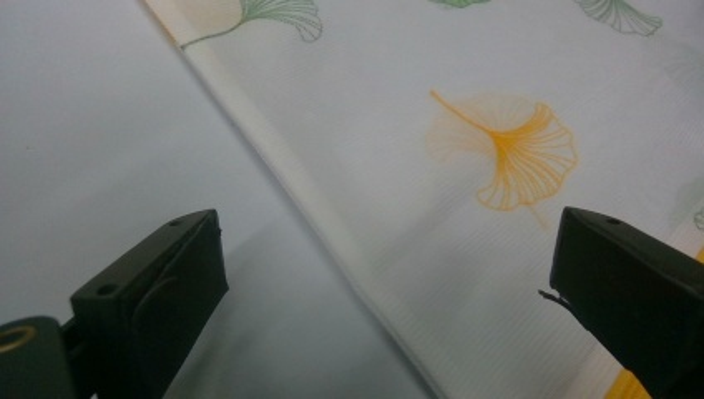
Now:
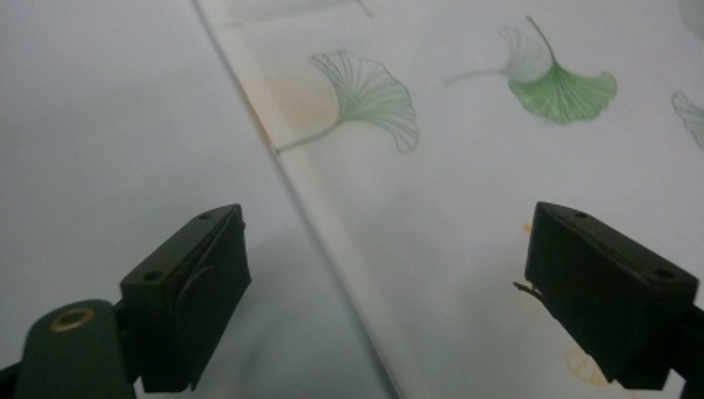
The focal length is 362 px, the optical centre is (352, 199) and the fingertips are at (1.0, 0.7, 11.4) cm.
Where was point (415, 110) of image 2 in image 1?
[317, 6]
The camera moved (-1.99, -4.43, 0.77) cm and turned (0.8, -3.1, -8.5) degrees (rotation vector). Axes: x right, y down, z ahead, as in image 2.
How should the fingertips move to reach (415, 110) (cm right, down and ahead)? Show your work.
Match in image 1: (317, 6)
Lens distortion: small
Without the rotation = (317, 6) rotated by (-0.8, 3.1, 8.5) degrees = (365, 11)
Parallax in y = 11 - 110 = -99 px
Pixels from centre = 11 - 199 = -188 px
Depth = (focal length * move down - pixels from centre * move ahead) / parallax = (362 * (-4.43) - (-188) * 0.77) / (-99) = (-1603.66 - (-144.76)) / (-99) = -1458.9 / (-99) = 14.7 cm
Right of the camera = (x - centre x) * depth / focal length = (415 - 352) * 14.7 / 362 = 2.6 cm
Down from the camera = (y - centre y) * depth / focal length = (110 - 199) * 14.7 / 362 = -3.6 cm
Offset = (right, down, depth) - fingertips = (2.6, -3.6, 14.7) - (1.0, 0.7, 11.4) = (1.6, -4.3, 3.3) cm
Between the fingers? no
